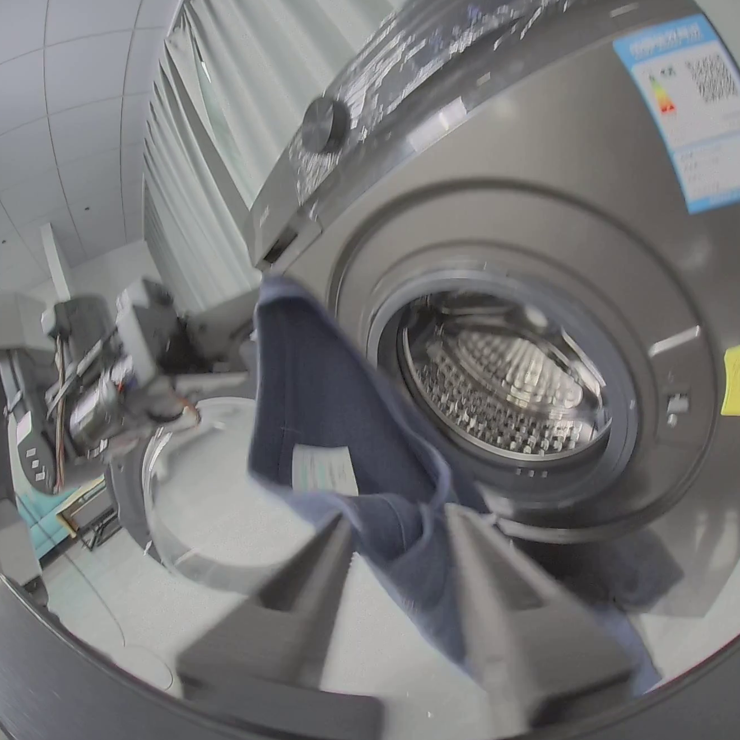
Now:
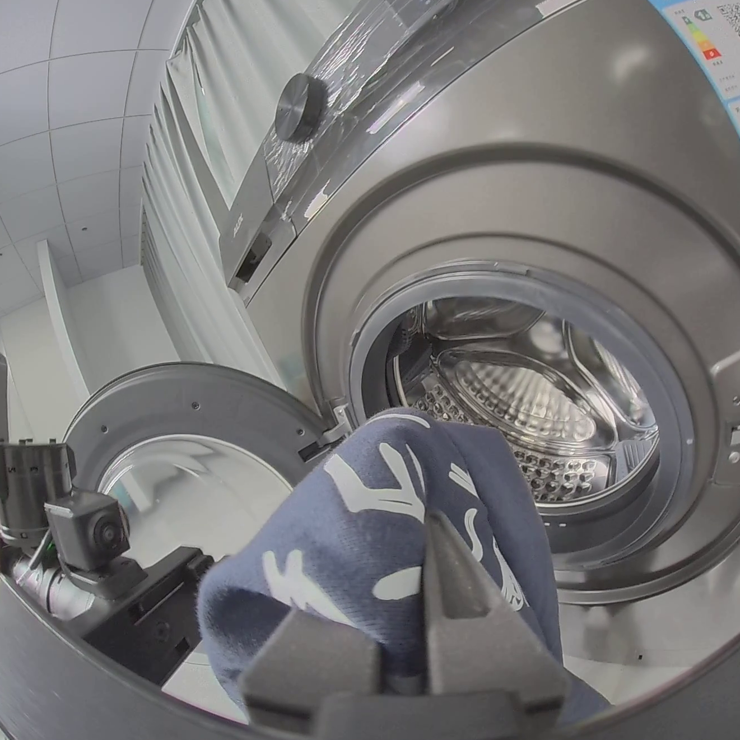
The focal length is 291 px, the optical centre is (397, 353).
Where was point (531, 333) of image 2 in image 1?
[525, 309]
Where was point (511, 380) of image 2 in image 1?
[508, 350]
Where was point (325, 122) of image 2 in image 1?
[349, 142]
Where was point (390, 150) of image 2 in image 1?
[403, 172]
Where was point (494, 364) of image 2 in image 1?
[493, 335]
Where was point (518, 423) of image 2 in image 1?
[513, 389]
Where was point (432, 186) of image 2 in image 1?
[437, 202]
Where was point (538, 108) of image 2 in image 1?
[519, 150]
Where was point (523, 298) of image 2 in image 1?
[504, 294]
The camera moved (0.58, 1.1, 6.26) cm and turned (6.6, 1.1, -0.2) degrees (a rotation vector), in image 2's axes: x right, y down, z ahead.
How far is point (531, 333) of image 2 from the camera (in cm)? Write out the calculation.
Same point in image 1: (525, 309)
Lens distortion: too large to triangulate
Depth ≈ 45.3 cm
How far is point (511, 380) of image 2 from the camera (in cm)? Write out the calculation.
Same point in image 1: (508, 350)
Lens distortion: small
Corrected for the turn = (508, 350) rotated by (-6.6, -1.1, 0.2) degrees = (502, 384)
Parallax in x = 502 − 511 = -9 px, too small to triangulate
Depth ≈ 53.3 cm
